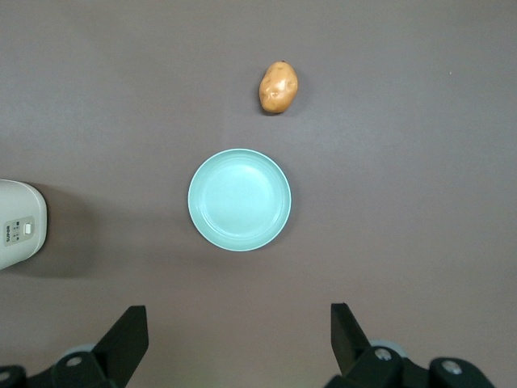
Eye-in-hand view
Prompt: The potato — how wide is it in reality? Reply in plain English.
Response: Around 66 millimetres, I'd say.

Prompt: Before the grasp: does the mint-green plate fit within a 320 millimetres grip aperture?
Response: yes

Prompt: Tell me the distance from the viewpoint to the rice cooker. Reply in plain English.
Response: About 543 millimetres from the camera.

